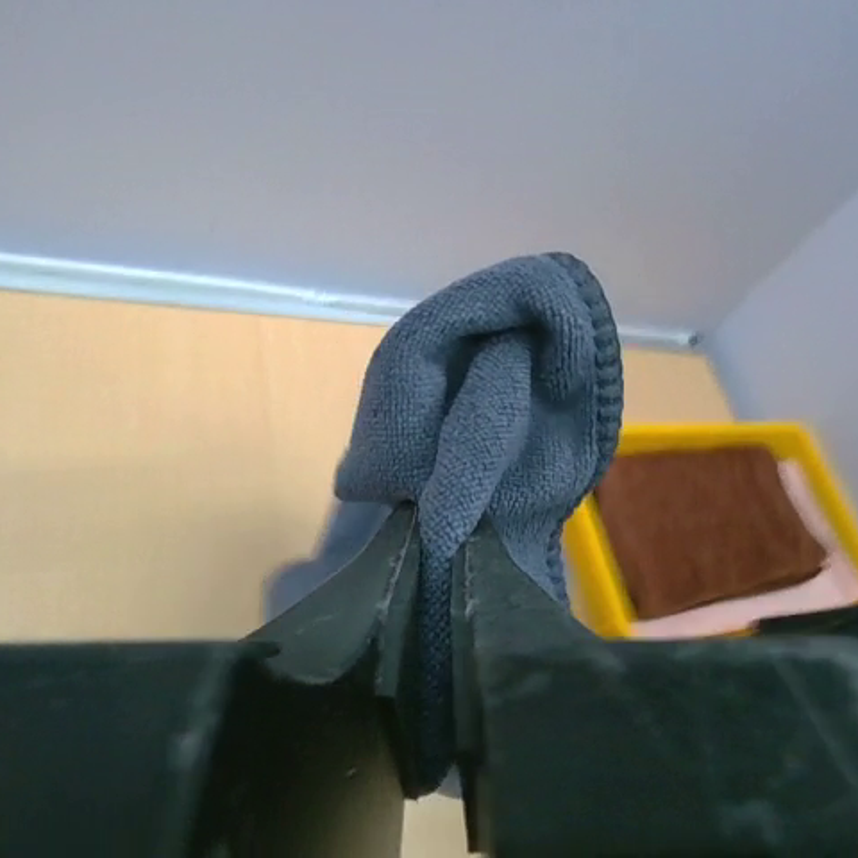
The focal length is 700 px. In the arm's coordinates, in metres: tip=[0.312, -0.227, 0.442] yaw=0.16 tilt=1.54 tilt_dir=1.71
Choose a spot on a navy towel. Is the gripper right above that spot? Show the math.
Navy towel: at (488, 415)
Spot straight below the gripper: (436, 507)
Gap right in the picture ≈ -0.003 m
Gap up in the picture ≈ 0.001 m
Picture right, in the arm's axes = (cos(yaw), sin(yaw)) = (cos(0.16), sin(0.16)) = (0.987, 0.159)
Picture up, in the arm's axes = (-sin(yaw), cos(yaw)) = (-0.159, 0.987)
Move = gap right × picture right + gap up × picture up = -0.003 × (0.987, 0.159) + 0.001 × (-0.159, 0.987) = (-0.003, 0.001) m
Goal = tip + move = (0.312, -0.227) + (-0.003, 0.001) = (0.309, -0.226) m
Length of the move = √((-0.003)² + 0.001²) = 0.003 m
Lined up (within 0.02 m)? 0.003 < 0.02, so yes
